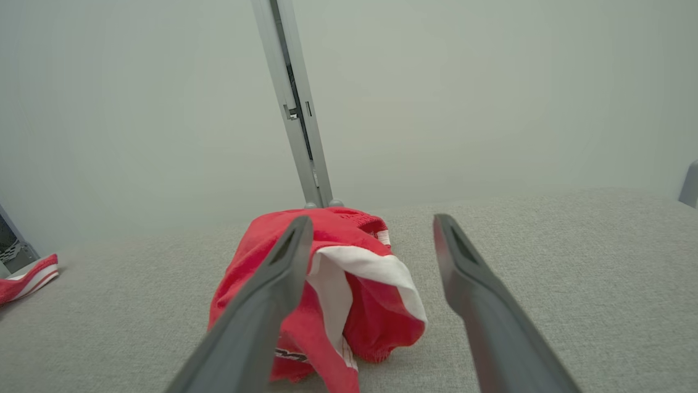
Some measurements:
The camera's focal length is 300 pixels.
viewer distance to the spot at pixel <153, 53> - 28 inches
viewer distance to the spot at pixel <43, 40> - 28 inches
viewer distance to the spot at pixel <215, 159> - 31 inches
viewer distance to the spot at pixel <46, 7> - 27 inches
